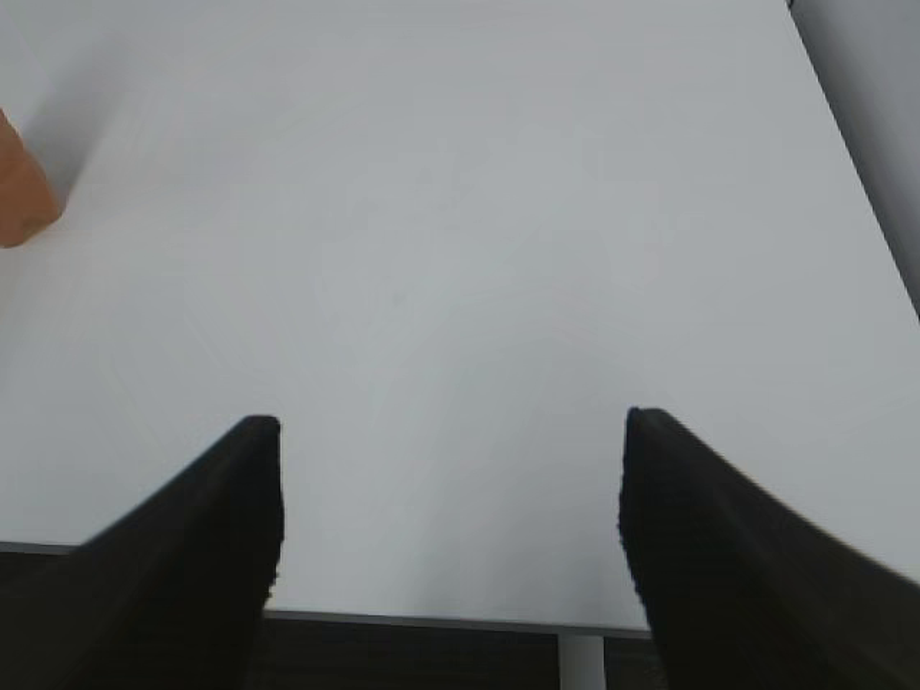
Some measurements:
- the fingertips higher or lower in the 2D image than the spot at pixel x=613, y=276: Lower.
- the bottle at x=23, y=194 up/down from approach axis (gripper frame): 0.03 m down.
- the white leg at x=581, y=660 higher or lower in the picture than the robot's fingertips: Lower.
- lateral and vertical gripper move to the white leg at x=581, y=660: 0.06 m right; 0.22 m down.
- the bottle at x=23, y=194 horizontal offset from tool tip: 0.23 m left.
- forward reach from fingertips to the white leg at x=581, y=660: 0.15 m.
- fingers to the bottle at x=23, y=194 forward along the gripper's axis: 0.29 m.
